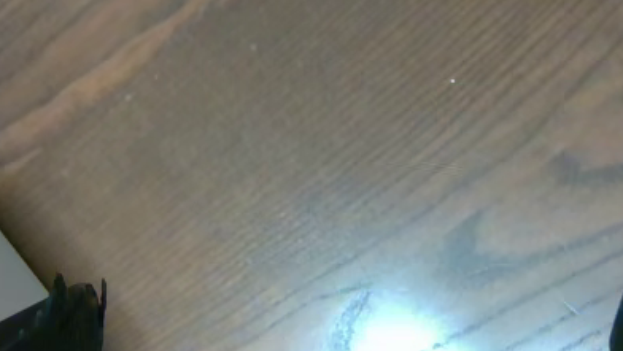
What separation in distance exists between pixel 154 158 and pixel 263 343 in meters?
0.127

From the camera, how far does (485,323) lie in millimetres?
289

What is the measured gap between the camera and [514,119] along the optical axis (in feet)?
0.897

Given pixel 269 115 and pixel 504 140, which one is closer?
pixel 504 140

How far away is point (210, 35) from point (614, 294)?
26.9 centimetres

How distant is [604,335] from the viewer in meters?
0.278

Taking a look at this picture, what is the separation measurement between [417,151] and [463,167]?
27 mm

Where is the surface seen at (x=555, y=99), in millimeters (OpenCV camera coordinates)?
(133, -41, 268)

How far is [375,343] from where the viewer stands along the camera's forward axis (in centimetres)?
30.2

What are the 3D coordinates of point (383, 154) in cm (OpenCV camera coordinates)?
(4.1, -1.2, 28.8)

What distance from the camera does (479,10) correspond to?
270mm

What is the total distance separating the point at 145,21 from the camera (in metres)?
0.304

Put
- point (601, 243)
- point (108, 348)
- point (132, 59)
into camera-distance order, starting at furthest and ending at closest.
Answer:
point (108, 348), point (132, 59), point (601, 243)

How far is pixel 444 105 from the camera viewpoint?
279 mm

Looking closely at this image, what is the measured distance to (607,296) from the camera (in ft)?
0.904

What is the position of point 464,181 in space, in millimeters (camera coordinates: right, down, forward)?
(86, 3, 282)

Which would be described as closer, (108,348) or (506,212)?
(506,212)

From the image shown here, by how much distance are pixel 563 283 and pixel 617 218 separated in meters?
0.046

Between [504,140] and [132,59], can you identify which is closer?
[504,140]

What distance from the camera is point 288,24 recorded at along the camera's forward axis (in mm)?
289

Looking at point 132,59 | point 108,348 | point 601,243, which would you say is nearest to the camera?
point 601,243

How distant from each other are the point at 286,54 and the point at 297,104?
0.029 meters

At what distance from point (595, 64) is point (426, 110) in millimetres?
94
